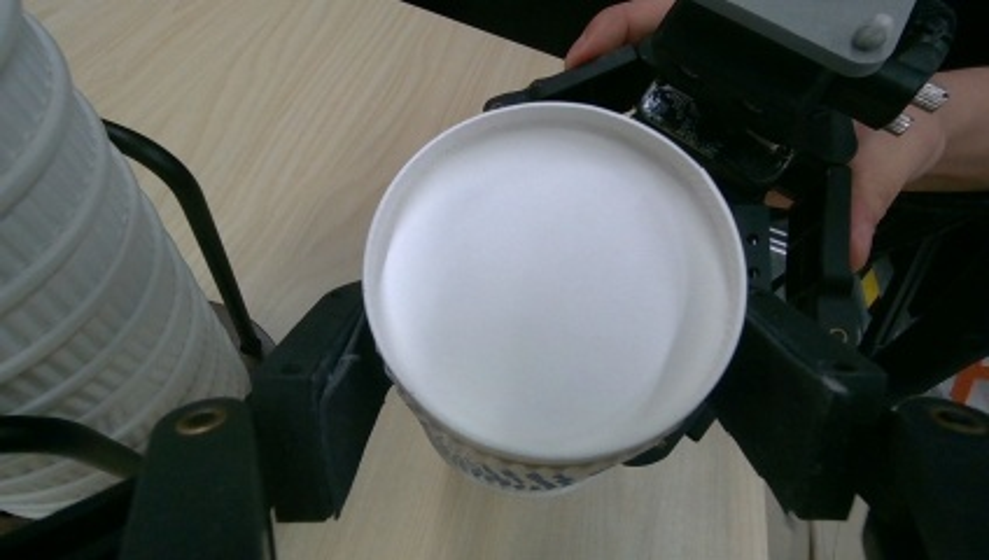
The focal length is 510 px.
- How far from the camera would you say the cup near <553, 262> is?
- 8.0 centimeters
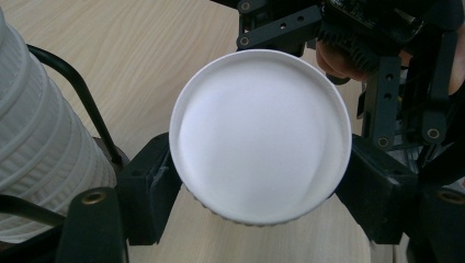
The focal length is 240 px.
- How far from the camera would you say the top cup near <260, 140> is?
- 7.8 centimeters
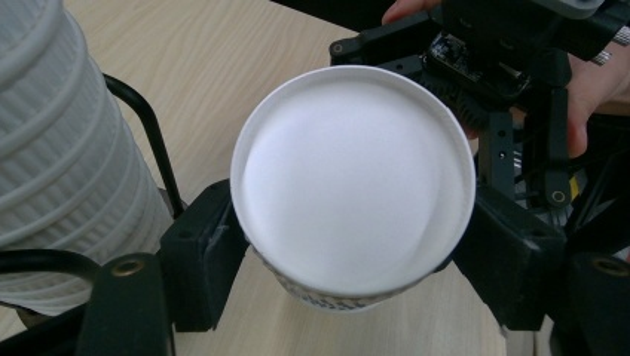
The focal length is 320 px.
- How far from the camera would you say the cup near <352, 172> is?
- 7.8 centimeters
